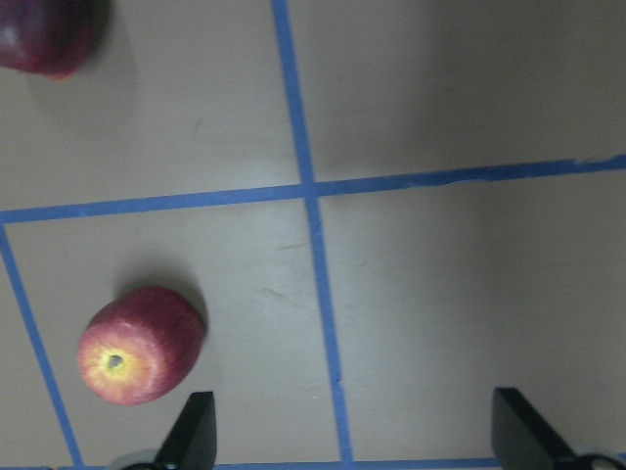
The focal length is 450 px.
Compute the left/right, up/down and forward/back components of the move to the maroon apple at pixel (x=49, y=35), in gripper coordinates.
Left 15.8 cm, up 15.6 cm, forward 10.3 cm.

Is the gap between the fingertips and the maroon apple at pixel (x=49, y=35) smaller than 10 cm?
No.

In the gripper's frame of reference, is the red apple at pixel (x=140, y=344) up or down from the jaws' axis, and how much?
Down 2.7 cm.

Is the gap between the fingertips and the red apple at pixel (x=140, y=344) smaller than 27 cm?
Yes.

